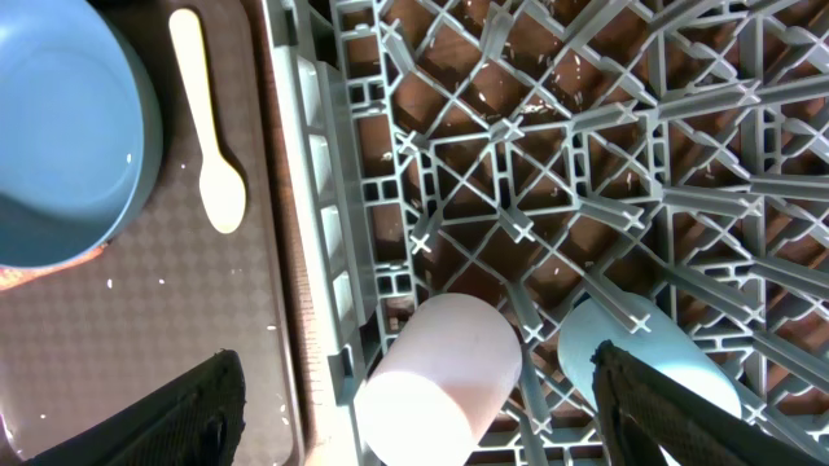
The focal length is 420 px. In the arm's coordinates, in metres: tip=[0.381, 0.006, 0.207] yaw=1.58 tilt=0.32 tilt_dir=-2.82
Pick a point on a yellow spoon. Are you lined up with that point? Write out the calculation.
Yellow spoon: pixel (220, 180)
Where the gripper would land: (441, 243)
Error right in the image: about -0.164 m
Error up in the image: about 0.044 m
Image right, in the arm's axes = (cos(yaw), sin(yaw)) = (cos(1.58), sin(1.58)) = (-0.009, 1.000)
Image up, in the arm's axes = (-sin(yaw), cos(yaw)) = (-1.000, -0.009)
Move = error right * image right + error up * image up = -0.164 * (-0.009, 1.000) + 0.044 * (-1.000, -0.009) = (-0.043, -0.164) m
New position = tip + move = (0.381, 0.006) + (-0.043, -0.164) = (0.338, -0.158) m
Length of the move = sqrt((-0.043)^2 + (-0.164)^2) = 0.170 m
Lined up (within 0.02 m)? 0.170 >= 0.02, so no
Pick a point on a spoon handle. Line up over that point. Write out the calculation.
Spoon handle: pixel (185, 25)
Where the gripper would land: (441, 243)
Error right in the image: about -0.183 m
Error up in the image: about 0.154 m
Image right, in the arm's axes = (cos(yaw), sin(yaw)) = (cos(1.58), sin(1.58)) = (-0.009, 1.000)
Image up, in the arm's axes = (-sin(yaw), cos(yaw)) = (-1.000, -0.009)
Move = error right * image right + error up * image up = -0.183 * (-0.009, 1.000) + 0.154 * (-1.000, -0.009) = (-0.152, -0.184) m
New position = tip + move = (0.381, 0.006) + (-0.152, -0.184) = (0.229, -0.178) m
Length of the move = sqrt((-0.152)^2 + (-0.184)^2) = 0.239 m
Lined up already (within 0.02 m)? 0.239 >= 0.02, so no
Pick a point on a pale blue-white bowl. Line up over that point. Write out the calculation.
Pale blue-white bowl: pixel (79, 104)
Where the gripper would land: (441, 243)
Error right in the image: about -0.276 m
Error up in the image: about 0.101 m
Image right, in the arm's axes = (cos(yaw), sin(yaw)) = (cos(1.58), sin(1.58)) = (-0.009, 1.000)
Image up, in the arm's axes = (-sin(yaw), cos(yaw)) = (-1.000, -0.009)
Move = error right * image right + error up * image up = -0.276 * (-0.009, 1.000) + 0.101 * (-1.000, -0.009) = (-0.099, -0.277) m
New position = tip + move = (0.381, 0.006) + (-0.099, -0.277) = (0.282, -0.271) m
Length of the move = sqrt((-0.099)^2 + (-0.277)^2) = 0.294 m
Lined up already (within 0.02 m)? 0.294 >= 0.02, so no
